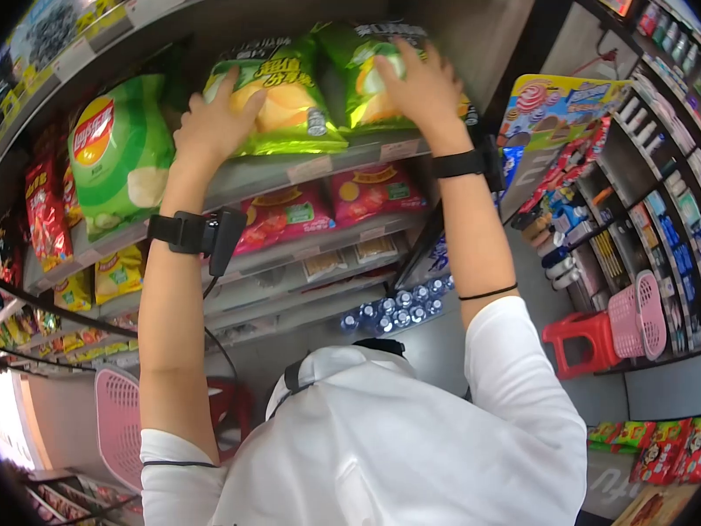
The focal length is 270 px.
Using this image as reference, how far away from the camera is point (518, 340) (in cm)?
20.5

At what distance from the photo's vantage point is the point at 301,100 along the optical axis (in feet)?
0.90

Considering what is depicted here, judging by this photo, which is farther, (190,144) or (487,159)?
(487,159)

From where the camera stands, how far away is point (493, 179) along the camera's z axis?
266mm

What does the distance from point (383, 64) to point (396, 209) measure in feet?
1.07

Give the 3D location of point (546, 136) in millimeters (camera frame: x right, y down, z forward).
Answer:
(292, -188, 291)

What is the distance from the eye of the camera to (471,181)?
25.9 cm

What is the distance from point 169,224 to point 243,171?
151 millimetres

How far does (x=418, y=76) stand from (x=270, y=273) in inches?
24.61

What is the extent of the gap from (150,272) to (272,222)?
31.0 cm

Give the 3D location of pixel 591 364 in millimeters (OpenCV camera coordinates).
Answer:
(1299, 574, 940)

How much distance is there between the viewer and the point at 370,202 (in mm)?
525

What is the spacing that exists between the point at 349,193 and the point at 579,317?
184.9 cm

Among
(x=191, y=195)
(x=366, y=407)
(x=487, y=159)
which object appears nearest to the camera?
(x=191, y=195)

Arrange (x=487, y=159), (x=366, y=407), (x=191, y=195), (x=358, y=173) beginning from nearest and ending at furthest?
(x=191, y=195) < (x=366, y=407) < (x=487, y=159) < (x=358, y=173)

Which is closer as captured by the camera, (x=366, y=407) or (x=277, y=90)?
(x=366, y=407)

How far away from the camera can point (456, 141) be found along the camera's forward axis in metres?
0.25

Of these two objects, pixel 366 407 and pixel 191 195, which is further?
pixel 366 407

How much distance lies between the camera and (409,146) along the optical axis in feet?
1.11

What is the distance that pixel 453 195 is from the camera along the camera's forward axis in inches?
10.71

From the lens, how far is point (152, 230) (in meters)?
0.19

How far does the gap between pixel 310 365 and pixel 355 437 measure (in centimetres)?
22.6

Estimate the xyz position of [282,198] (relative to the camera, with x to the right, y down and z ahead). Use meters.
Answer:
(-0.129, -0.120, 0.487)
